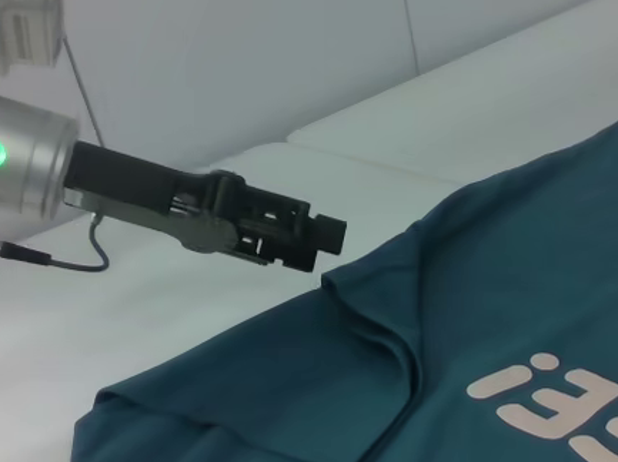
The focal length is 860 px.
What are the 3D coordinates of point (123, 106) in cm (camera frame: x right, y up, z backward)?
(-18.9, 12.7, -88.6)

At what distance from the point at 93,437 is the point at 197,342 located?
0.10 metres

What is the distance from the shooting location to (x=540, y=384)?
1.377ft

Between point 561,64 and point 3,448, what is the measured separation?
0.68 metres

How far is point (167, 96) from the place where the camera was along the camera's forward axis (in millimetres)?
905

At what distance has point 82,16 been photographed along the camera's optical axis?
2.769ft

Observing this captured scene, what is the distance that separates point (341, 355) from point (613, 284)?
0.16 meters

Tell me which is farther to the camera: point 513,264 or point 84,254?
point 84,254

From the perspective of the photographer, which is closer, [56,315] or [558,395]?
[558,395]

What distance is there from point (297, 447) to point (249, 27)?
608 millimetres

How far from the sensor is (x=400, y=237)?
59.8cm

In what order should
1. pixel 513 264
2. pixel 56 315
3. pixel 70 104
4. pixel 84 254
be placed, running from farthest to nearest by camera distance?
pixel 70 104, pixel 84 254, pixel 56 315, pixel 513 264

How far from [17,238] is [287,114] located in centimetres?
32.2

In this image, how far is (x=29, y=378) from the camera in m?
0.56

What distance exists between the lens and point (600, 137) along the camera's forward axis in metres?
0.70

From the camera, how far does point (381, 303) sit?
1.717 ft

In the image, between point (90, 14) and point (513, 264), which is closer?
point (513, 264)

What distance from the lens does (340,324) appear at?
51.8cm

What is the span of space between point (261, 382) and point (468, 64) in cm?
64.1

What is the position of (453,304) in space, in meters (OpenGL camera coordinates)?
(0.085, -0.044, -0.511)

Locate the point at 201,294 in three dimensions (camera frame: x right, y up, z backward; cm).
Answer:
(-7.7, -4.5, -61.7)

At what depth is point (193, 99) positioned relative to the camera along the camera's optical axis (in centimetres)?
92.0

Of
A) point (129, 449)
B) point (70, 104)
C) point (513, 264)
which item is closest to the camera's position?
point (129, 449)
